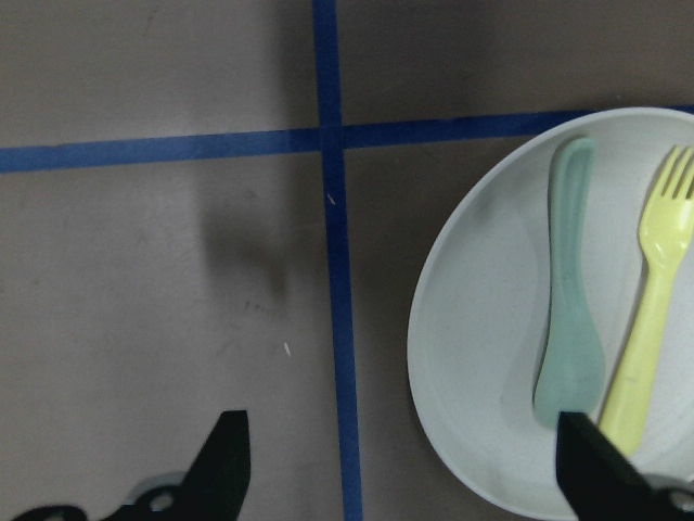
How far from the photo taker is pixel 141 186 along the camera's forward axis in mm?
220

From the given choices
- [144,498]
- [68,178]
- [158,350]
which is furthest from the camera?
[158,350]

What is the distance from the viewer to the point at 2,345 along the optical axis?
0.753 feet

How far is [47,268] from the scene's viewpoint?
0.22 meters

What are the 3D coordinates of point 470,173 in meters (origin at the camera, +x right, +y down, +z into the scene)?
(0.053, -0.041, 0.238)

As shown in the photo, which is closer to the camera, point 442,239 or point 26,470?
point 442,239

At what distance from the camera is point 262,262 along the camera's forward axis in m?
0.24

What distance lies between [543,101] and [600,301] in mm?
101

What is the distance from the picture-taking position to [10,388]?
0.23 metres

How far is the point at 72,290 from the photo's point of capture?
228mm

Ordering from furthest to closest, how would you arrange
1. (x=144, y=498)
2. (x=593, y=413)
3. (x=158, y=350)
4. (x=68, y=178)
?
(x=593, y=413)
(x=158, y=350)
(x=68, y=178)
(x=144, y=498)

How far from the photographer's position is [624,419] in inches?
10.44

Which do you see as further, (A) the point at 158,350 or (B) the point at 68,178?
(A) the point at 158,350

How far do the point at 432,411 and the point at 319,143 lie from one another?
14.0cm

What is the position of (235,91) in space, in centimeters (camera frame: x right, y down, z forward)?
(-5.1, -7.2, 21.6)

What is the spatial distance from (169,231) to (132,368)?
2.73 inches

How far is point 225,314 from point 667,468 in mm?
255

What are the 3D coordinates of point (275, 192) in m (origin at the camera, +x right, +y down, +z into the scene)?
(-0.036, -0.030, 0.229)

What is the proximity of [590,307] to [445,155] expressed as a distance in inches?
4.15

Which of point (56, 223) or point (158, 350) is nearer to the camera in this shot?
point (56, 223)

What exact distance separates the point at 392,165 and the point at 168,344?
0.441 feet

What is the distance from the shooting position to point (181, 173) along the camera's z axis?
22.1cm

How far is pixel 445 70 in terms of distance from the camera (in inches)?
8.85
